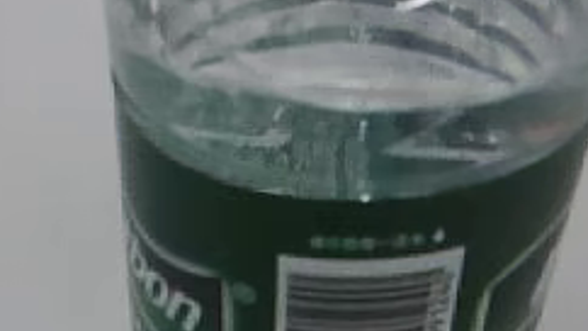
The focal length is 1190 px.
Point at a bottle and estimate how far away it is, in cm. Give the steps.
Position in the image: (353, 256)
Endpoints: (120, 175), (579, 175)
Size in pixels = 579 - 120 = 459 px
Real size ≈ 5.5 cm
Depth = focal length · real size / size in pixels = 1190 · 5.5 / 459 = 14.3 cm
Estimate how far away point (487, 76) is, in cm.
12.8
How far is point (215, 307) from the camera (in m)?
0.14
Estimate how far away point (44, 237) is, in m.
0.24
